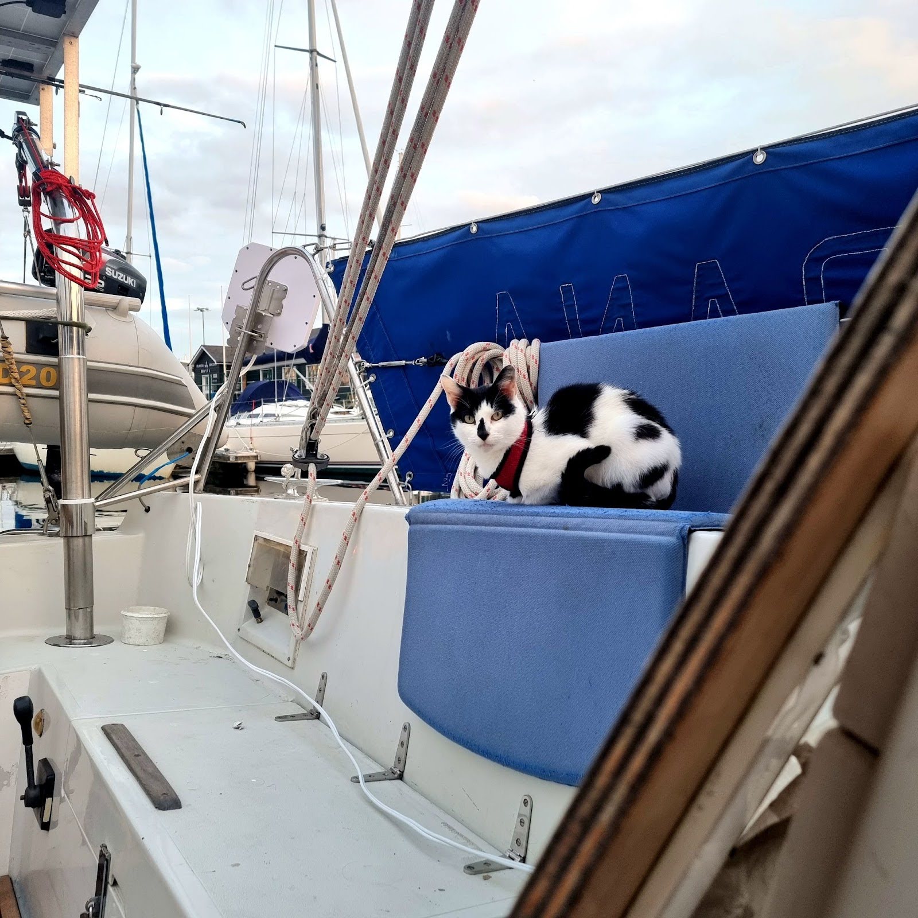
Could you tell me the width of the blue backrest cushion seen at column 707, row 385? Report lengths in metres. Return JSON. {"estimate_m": 0.45}
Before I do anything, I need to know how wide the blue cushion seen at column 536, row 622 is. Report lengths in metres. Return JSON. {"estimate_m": 0.51}
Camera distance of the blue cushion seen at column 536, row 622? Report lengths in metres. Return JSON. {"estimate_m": 1.70}
